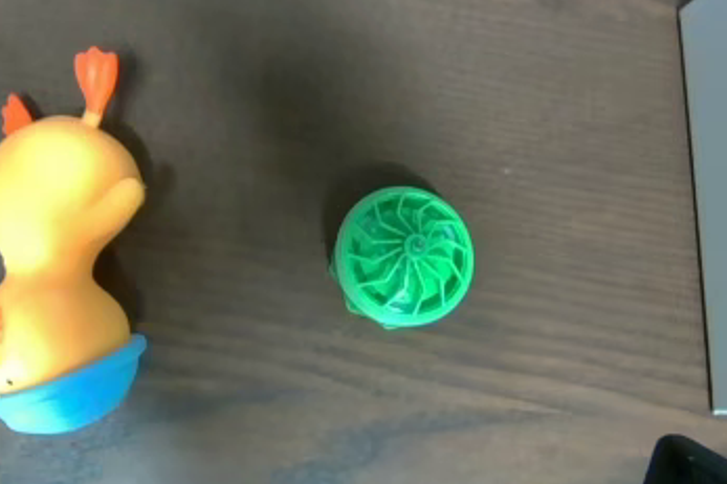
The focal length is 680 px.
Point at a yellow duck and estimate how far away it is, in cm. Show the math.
Pixel: (49, 348)
Edges: (49, 118), (49, 432)
Size in pixels = 432 - 118 = 314 px
Physical size ≈ 10.1 cm
Depth = focal length · physical size / size in pixels = 680 · 10.1 / 314 = 21.9 cm
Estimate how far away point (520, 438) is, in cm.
26.5
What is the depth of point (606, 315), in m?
0.28
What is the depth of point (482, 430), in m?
0.26
